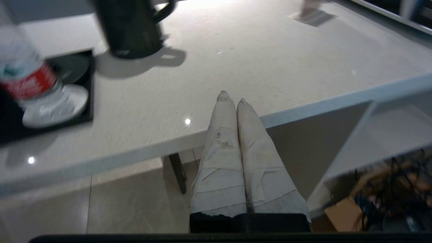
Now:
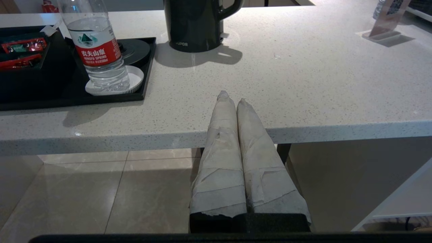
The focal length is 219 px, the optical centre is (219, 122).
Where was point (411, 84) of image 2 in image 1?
[337, 61]
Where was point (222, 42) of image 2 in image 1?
[164, 43]
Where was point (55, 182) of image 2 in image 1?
[13, 216]
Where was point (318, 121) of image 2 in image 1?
[264, 110]
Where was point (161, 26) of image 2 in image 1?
[95, 34]
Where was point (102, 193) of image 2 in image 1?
[73, 213]
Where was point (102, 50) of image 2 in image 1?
[32, 79]
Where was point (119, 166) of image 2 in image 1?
[86, 182]
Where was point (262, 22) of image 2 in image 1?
[201, 15]
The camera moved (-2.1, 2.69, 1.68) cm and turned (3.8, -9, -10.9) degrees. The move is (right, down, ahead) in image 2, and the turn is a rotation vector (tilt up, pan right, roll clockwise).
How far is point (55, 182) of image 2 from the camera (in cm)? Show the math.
In image 1: (13, 216)
Lens distortion: too large to triangulate
Depth by eye: about 125.4 cm
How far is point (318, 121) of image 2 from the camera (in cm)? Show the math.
In image 1: (264, 110)
Lens distortion: small
Without the rotation = (264, 110) rotated by (-3.8, 9, 10.9) degrees = (301, 137)
Disparity in x = 301 - 318 = -17 px
Pixels from centre = 301 - 219 = 82 px
Depth = (focal length * move right - pixels from centre * move ahead) / disparity = (219 * (-2.1) - 82 * 1.68) / (-17) = (-459.9 - 137.76) / (-17) = -597.66 / (-17) = 35.2 cm
